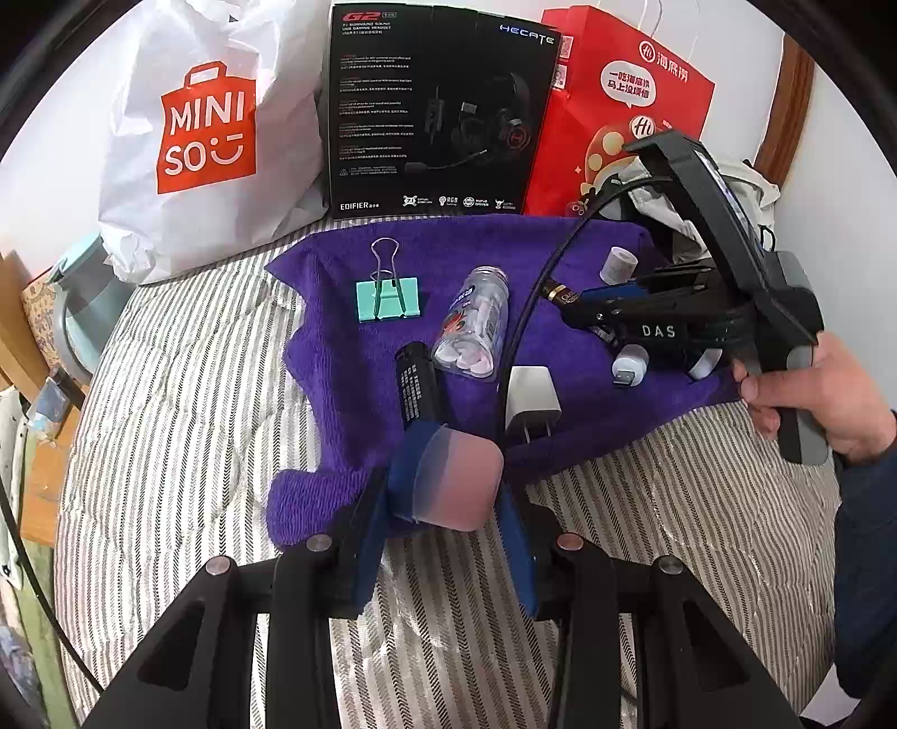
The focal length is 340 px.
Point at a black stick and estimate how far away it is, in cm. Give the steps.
Location: (418, 387)
Endpoints: (397, 387), (439, 381)
Size in pixels = √((439 - 397)² + (387 - 381)²) = 42 px
Actual size ≈ 2.2 cm
Distance = focal length × actual size / size in pixels = 340 × 2.2 / 42 = 17.8 cm
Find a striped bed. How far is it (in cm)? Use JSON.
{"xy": [185, 427], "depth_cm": 17.1}
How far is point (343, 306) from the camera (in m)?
0.213
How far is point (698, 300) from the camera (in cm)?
13.6
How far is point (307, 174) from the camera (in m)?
0.256
